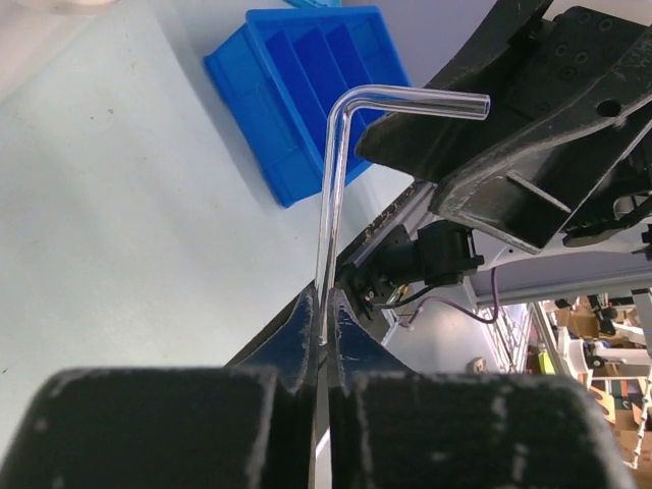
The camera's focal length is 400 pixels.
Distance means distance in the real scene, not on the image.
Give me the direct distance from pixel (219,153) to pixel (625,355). Approximately 154.2 cm
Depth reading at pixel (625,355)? Approximately 135.6 cm
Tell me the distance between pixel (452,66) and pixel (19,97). Approximately 30.6 cm
